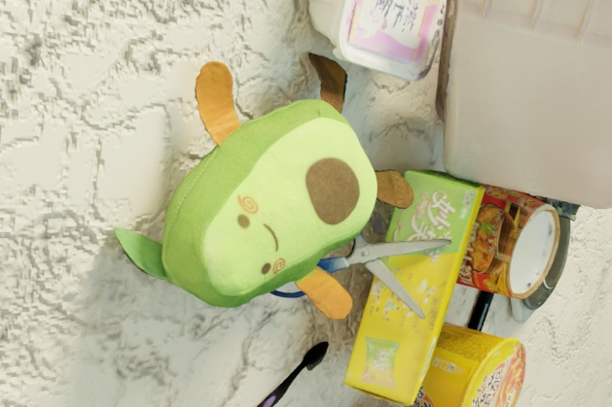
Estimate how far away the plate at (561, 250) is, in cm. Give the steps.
Endpoints: (559, 200), (532, 311)
Actual span ≈ 15.1 cm
Span in pixels = √((559 - 532)² + (311 - 200)²) = 114 px
Focal length ≈ 890 px
Distance from the camera = focal length × actual span / span in pixels = 890 × 15.1 / 114 = 117.9 cm
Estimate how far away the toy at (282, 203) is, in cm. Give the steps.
Endpoints: (341, 66), (213, 305)
Actual span ≈ 20.7 cm
Span in pixels = √((341 - 213)² + (305 - 66)²) = 271 px
Distance from the camera = focal length × actual span / span in pixels = 890 × 20.7 / 271 = 68.0 cm
